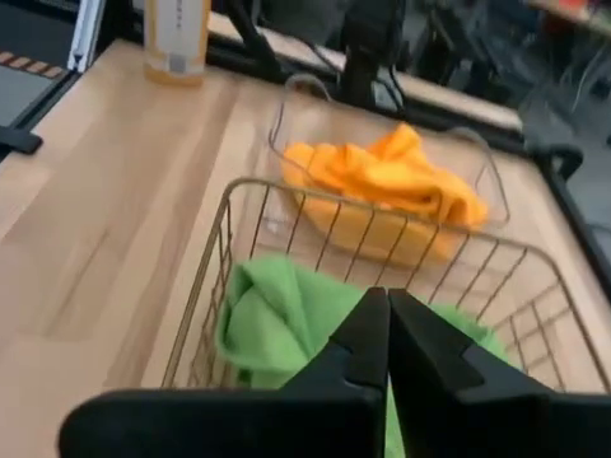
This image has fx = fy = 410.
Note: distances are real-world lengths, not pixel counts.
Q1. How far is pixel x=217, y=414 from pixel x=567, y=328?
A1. My estimate is 21.3 in.

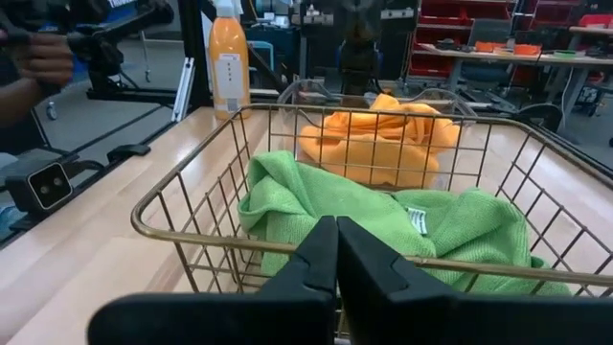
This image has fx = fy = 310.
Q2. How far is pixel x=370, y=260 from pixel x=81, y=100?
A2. My estimate is 176.4 in.

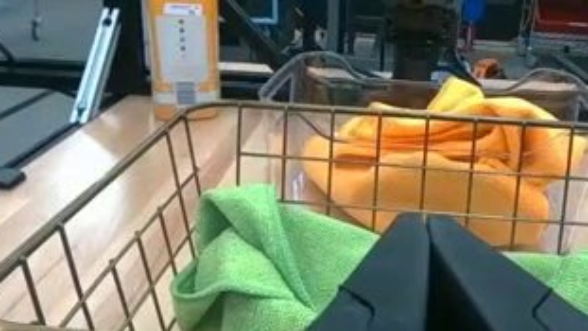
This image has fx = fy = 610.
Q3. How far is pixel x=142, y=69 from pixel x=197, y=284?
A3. My estimate is 20.7 in.

